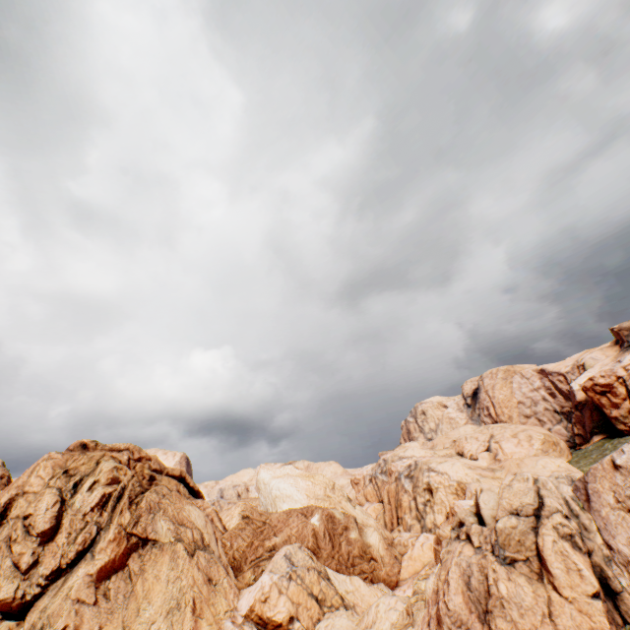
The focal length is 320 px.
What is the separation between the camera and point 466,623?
58.2 feet

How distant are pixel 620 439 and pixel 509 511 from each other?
6126 centimetres

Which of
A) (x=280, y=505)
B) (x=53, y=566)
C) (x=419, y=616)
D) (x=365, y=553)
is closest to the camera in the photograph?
(x=419, y=616)

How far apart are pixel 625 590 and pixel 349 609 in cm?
3064

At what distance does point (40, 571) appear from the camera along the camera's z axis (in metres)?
27.7

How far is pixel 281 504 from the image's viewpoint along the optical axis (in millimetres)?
53500

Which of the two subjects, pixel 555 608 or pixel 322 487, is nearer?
pixel 555 608

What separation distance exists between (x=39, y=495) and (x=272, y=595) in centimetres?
2518

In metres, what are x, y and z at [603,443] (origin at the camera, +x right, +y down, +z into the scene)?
(56.64, 25.18, 61.75)

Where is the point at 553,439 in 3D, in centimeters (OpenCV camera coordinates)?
(4983, 2599, 6575)

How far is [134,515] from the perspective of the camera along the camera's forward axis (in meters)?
33.4

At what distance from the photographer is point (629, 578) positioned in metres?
15.4

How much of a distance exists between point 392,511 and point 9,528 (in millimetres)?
62837

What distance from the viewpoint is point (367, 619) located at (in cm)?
2977

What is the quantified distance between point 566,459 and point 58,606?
268 ft

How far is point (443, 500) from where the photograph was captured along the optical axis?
191 ft

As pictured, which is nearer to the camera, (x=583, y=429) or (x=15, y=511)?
(x=15, y=511)

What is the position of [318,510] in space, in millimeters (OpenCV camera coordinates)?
(482, 27333, 44062)

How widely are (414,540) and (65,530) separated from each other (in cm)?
4647

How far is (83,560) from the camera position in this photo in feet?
94.3

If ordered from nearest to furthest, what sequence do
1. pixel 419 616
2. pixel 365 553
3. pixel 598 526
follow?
pixel 598 526, pixel 419 616, pixel 365 553

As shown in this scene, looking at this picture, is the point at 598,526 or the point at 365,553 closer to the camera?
the point at 598,526

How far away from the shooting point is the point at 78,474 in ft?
113
